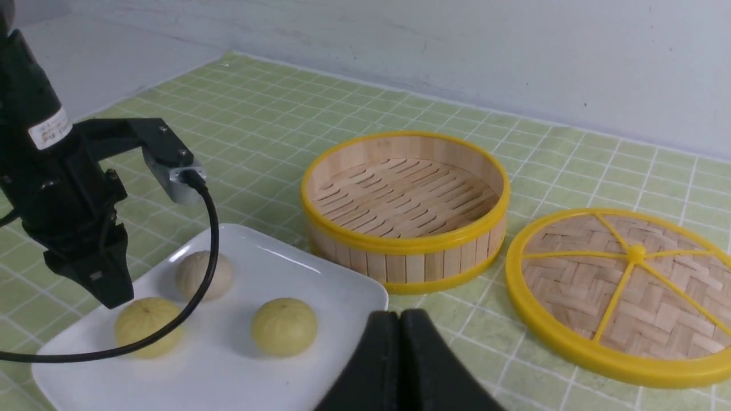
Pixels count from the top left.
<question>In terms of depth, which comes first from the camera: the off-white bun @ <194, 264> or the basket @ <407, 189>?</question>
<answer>the off-white bun</answer>
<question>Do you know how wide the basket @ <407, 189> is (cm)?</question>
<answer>20.1cm</answer>
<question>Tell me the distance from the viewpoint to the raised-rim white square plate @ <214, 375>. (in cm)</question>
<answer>43.2cm</answer>
